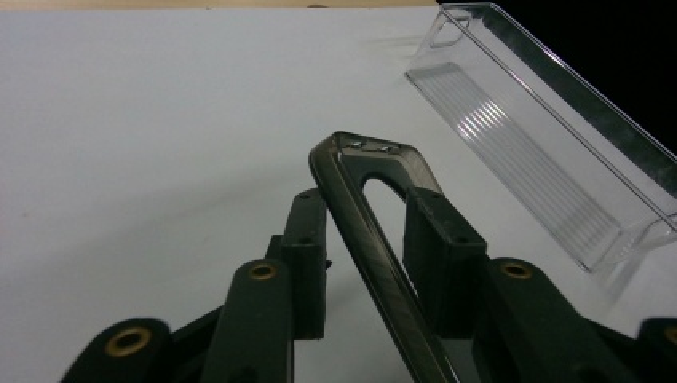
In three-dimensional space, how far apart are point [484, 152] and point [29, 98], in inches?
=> 13.4 inches
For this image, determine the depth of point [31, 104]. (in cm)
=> 20.1 centimeters
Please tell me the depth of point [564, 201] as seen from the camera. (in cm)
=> 30.9 centimeters
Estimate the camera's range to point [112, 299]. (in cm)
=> 16.2 centimeters
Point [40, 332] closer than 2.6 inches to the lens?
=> nope
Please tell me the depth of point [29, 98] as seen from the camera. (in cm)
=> 20.3 centimeters
